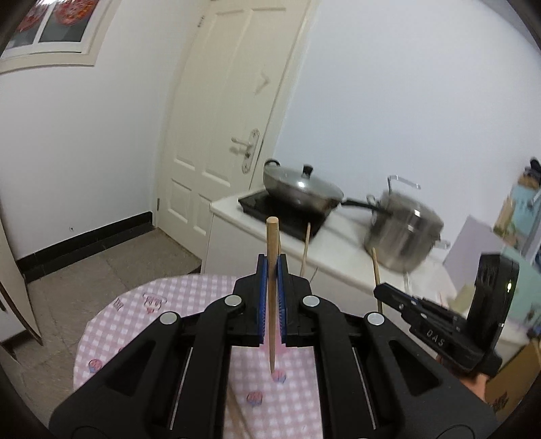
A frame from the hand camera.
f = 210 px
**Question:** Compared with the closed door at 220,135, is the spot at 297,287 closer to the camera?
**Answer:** Yes

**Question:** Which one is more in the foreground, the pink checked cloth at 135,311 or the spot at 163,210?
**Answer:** The pink checked cloth at 135,311

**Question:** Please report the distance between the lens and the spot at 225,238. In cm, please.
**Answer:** ~67.3 cm

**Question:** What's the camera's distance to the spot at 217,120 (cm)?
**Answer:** ~115.2 cm

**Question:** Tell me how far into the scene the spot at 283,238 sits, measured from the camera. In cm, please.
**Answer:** ~62.4 cm

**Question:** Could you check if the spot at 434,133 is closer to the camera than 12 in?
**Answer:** No

